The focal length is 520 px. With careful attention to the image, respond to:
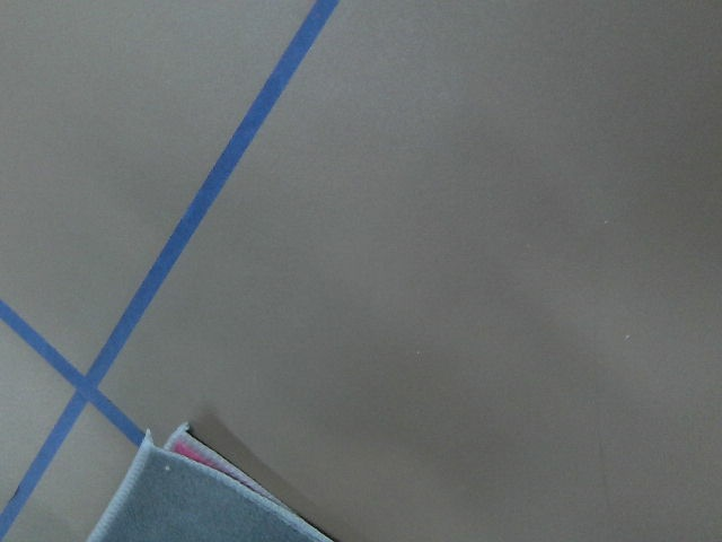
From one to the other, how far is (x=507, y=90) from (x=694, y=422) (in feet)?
0.545

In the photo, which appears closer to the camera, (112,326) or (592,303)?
(592,303)

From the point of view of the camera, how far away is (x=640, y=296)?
0.226 metres

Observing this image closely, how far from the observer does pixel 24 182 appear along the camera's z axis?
12.05 inches

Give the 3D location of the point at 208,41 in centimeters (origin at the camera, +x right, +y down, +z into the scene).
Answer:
(-7.9, -11.7, 26.8)

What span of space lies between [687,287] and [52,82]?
1.124ft

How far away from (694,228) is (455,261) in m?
0.100

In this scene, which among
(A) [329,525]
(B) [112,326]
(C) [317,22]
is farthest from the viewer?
(B) [112,326]

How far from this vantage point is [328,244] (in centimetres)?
26.0

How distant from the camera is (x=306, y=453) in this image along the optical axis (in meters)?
0.273

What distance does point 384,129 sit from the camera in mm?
248

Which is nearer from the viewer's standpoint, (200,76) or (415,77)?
(415,77)

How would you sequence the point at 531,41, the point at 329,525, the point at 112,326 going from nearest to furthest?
the point at 531,41 < the point at 329,525 < the point at 112,326

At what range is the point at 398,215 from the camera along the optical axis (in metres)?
0.250

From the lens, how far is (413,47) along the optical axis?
9.49 inches

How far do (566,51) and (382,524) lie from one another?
241 millimetres

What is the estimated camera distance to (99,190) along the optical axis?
293 mm

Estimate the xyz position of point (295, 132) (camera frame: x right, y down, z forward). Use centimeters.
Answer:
(-3.3, -6.8, 26.0)

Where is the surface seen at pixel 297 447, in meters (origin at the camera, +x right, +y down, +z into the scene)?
(-0.034, 0.094, 0.274)

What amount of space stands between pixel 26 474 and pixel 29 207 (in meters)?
0.167

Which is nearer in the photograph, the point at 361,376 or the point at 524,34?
the point at 524,34

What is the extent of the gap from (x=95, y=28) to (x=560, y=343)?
11.52 inches

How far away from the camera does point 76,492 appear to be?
0.315 meters
